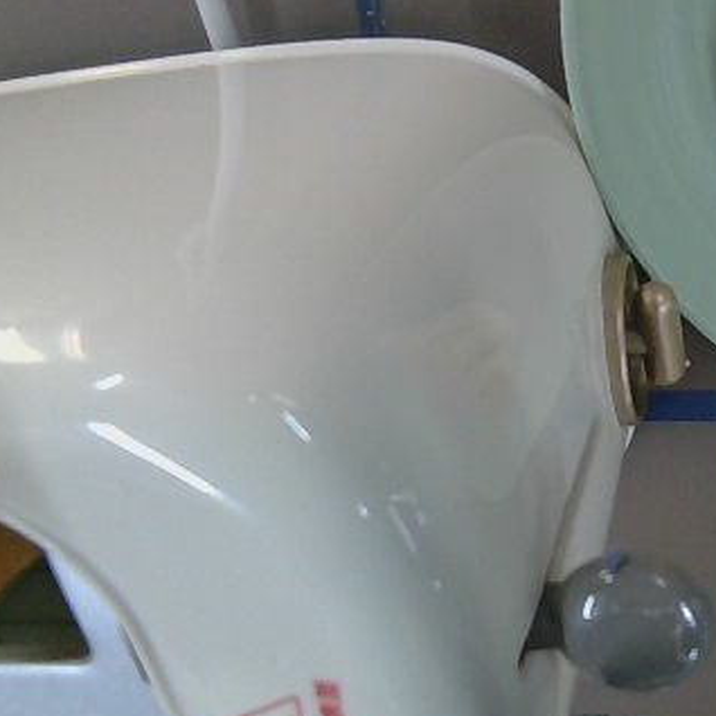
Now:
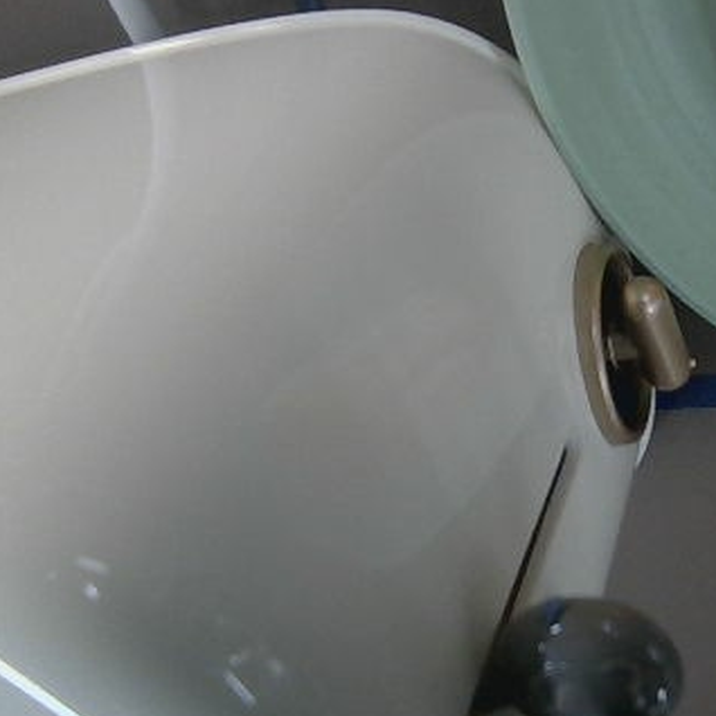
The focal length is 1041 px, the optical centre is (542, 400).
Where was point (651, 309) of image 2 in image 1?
[663, 309]
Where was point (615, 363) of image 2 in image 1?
[629, 355]
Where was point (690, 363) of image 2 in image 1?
[685, 362]
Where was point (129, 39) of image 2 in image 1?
[211, 45]
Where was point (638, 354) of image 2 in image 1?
[646, 350]
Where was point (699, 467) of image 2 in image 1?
[662, 477]
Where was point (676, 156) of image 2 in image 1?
[682, 190]
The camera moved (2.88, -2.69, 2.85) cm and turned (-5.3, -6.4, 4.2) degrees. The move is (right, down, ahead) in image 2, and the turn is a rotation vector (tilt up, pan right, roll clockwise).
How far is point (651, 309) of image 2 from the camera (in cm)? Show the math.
In image 1: (663, 309)
Lens distortion: small
With the camera's turn undone = (663, 309) rotated by (5.3, 6.4, -4.2) degrees = (774, 195)
Shift in x = 774 - 651 = 123 px
Pixels from centre = 774 - 542 = 232 px
Depth = (focal length * move right - pixels from centre * move ahead) / shift = (1041 * 2.88 - 232 * 2.85) / 123 = (2998.08 - 661.2) / 123 = 2336.88 / 123 = 19.0 cm
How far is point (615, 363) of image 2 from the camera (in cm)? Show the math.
In image 1: (629, 355)
Lens distortion: small
With the camera's turn undone = (629, 355) rotated by (5.3, 6.4, -4.2) degrees = (742, 246)
Shift in x = 742 - 615 = 127 px
Pixels from centre = 742 - 542 = 200 px
Depth = (focal length * move right - pixels from centre * move ahead) / shift = (1041 * 2.88 - 200 * 2.85) / 127 = (2998.08 - 570) / 127 = 2428.08 / 127 = 19.1 cm
